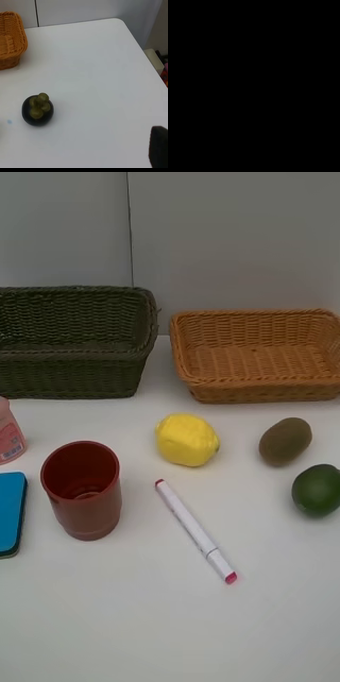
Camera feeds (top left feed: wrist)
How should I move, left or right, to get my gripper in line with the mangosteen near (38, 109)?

Left

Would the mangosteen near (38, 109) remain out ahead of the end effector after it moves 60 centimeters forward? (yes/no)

No

